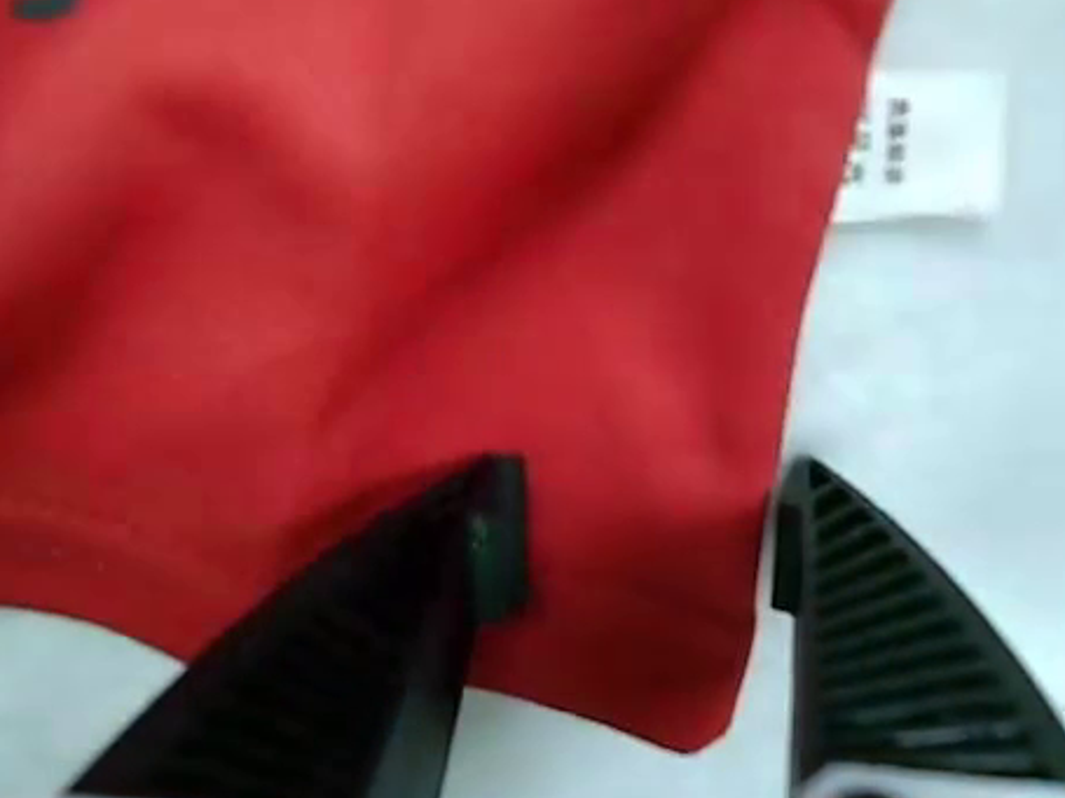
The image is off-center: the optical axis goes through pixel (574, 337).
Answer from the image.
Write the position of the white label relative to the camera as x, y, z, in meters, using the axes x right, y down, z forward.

(0.036, -0.020, 0.112)

